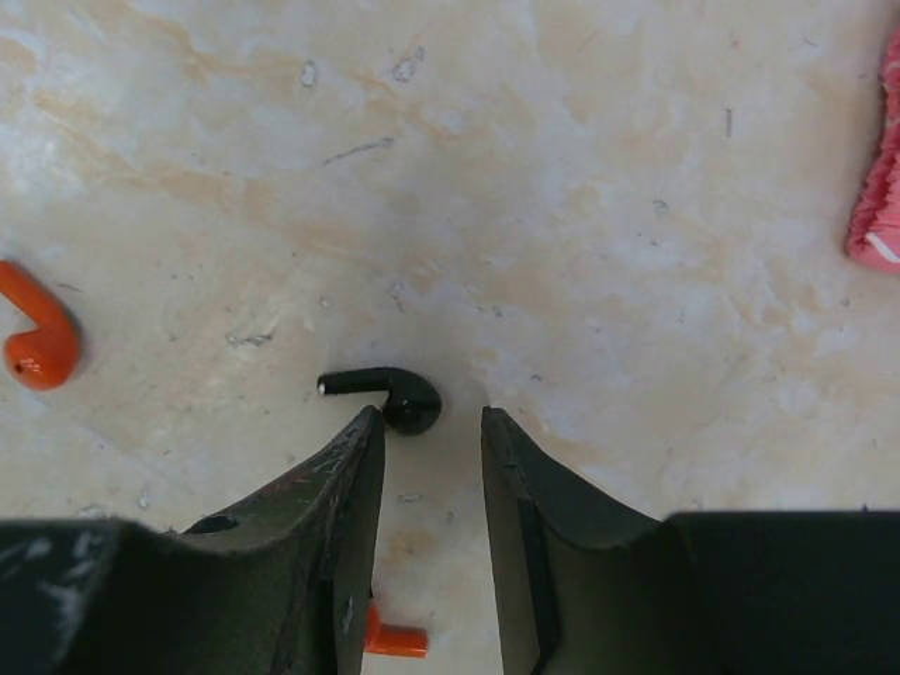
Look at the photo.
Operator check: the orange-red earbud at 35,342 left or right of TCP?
left
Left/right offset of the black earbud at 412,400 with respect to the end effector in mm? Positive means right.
-6
